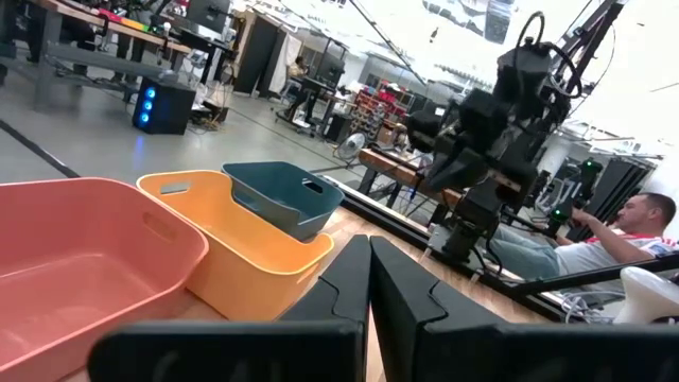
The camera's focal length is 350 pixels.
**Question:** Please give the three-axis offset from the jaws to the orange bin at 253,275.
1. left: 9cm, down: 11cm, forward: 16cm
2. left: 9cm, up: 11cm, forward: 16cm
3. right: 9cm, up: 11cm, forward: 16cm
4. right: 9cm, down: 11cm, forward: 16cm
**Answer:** 1

